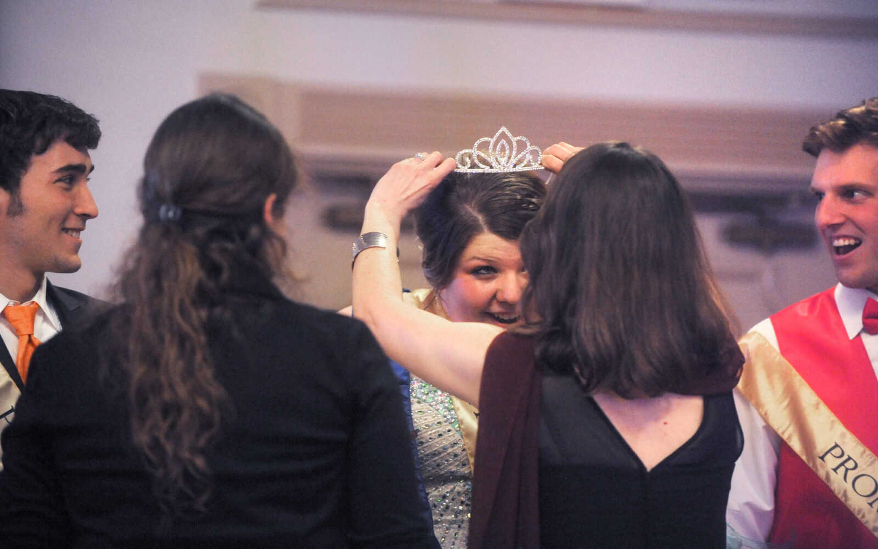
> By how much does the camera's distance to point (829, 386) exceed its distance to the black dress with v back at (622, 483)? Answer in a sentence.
Depth difference is 2.0 feet.
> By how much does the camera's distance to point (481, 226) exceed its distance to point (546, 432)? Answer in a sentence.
Depth difference is 2.1 feet.
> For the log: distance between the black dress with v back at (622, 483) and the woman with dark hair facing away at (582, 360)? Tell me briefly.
approx 0.7 feet
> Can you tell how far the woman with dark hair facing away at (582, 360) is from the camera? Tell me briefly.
Approximately 6.8 feet.
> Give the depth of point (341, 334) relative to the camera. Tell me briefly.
Approximately 6.3 feet.
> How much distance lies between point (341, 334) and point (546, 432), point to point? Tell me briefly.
Looks like 1.4 feet.
